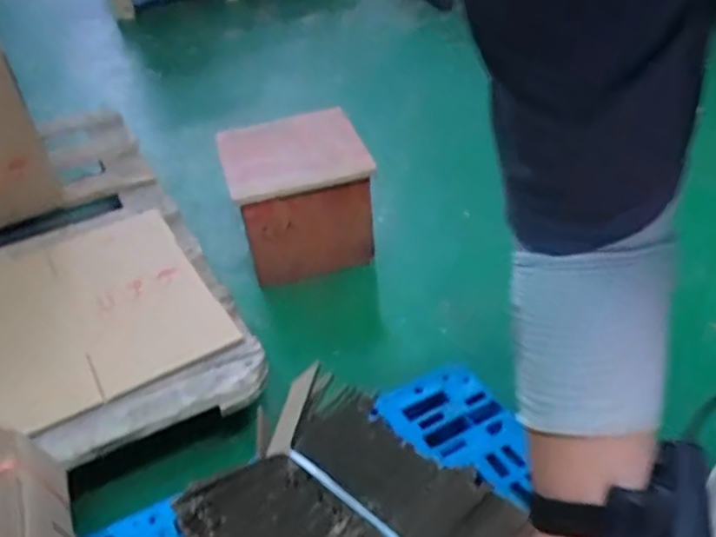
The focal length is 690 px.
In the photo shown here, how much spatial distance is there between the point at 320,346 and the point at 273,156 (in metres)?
0.374

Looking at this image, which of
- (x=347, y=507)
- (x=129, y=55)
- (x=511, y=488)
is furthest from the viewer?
(x=129, y=55)

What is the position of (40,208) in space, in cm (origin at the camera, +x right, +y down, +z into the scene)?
(-69.2, -13.2, 151.2)

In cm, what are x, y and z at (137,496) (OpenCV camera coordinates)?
(-32.3, 33.5, 101.8)

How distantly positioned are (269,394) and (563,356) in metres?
0.806

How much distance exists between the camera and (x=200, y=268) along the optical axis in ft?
4.249

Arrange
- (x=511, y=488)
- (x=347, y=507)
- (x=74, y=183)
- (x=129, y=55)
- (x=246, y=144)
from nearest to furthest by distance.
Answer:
(x=347, y=507) → (x=511, y=488) → (x=246, y=144) → (x=74, y=183) → (x=129, y=55)

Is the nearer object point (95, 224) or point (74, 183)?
point (95, 224)

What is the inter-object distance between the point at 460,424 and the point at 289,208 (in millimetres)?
542

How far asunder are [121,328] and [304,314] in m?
0.329

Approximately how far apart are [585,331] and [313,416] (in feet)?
1.370

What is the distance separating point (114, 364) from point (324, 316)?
376mm

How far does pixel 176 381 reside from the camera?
39.70 inches

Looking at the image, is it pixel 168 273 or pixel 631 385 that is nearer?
pixel 631 385

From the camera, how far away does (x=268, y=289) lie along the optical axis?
130.2cm

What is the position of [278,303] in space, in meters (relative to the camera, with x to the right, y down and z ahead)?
(-0.147, 0.065, 1.286)

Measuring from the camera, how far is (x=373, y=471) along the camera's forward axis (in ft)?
2.206

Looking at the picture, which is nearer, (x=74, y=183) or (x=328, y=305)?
(x=328, y=305)

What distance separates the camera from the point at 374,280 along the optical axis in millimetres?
1355

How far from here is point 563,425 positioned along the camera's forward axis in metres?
0.374

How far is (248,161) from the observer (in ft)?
4.284

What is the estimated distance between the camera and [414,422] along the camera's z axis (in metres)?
0.923

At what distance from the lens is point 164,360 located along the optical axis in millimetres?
1168
